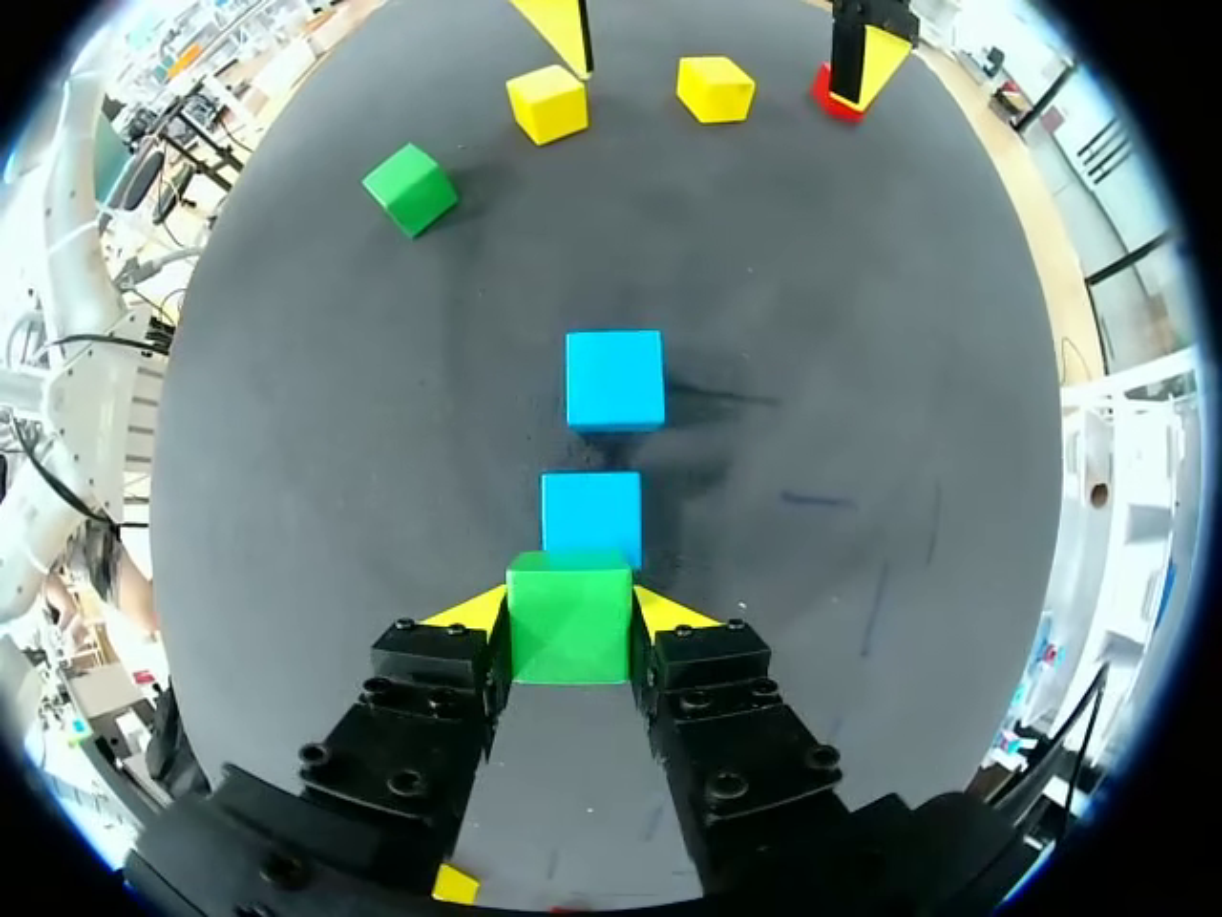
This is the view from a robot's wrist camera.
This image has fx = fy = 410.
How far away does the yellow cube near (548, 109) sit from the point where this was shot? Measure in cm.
14.3cm.
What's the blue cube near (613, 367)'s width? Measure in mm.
30mm.
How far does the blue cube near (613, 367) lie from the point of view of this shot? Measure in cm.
12.3cm.
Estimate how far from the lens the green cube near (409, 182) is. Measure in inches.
5.3in.
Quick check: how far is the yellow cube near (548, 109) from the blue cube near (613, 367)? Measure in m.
0.140m.
